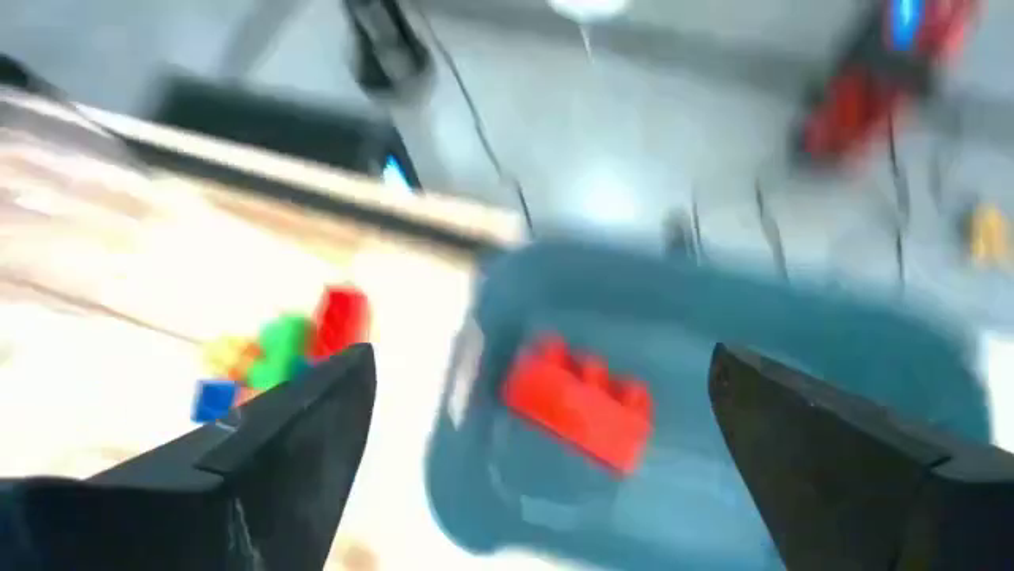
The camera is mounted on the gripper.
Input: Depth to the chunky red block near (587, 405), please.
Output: I'd estimate 34 centimeters.
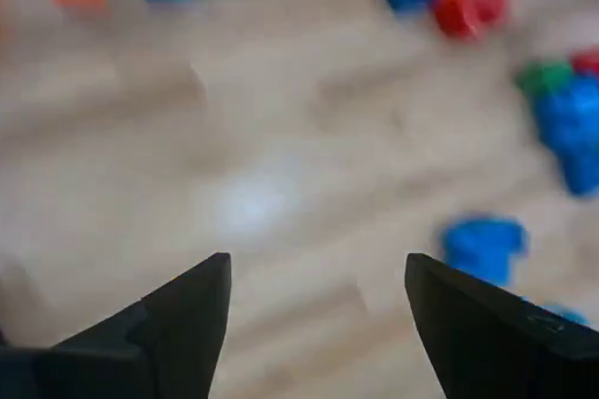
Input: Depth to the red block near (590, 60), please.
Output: I'd estimate 38 centimeters.
